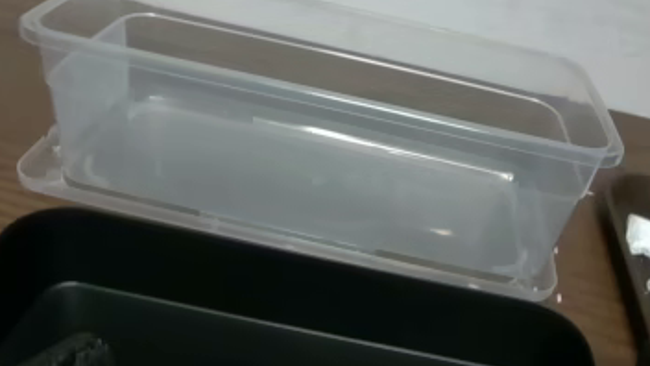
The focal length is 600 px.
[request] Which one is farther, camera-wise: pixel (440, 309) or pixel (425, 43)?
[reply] Pixel (425, 43)
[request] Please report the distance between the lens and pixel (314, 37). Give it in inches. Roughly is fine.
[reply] ~16 inches
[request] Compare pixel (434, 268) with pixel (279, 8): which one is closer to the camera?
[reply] Pixel (434, 268)
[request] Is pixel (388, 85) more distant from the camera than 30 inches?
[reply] No
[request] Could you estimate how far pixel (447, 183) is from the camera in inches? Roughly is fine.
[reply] ~13 inches
